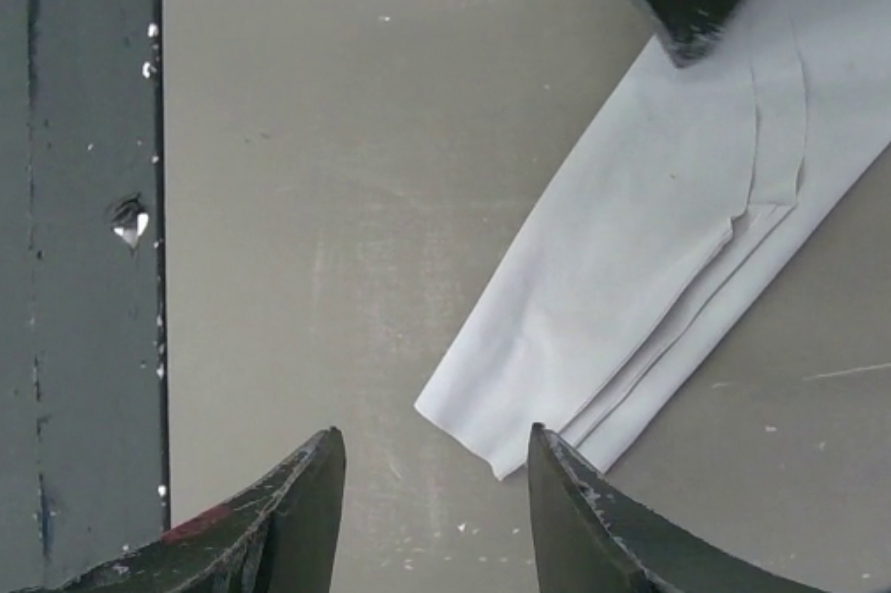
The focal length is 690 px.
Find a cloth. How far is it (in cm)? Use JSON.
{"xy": [708, 168], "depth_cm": 25.2}
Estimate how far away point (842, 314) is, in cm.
24.8
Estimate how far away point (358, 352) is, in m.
0.29
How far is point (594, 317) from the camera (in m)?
0.27
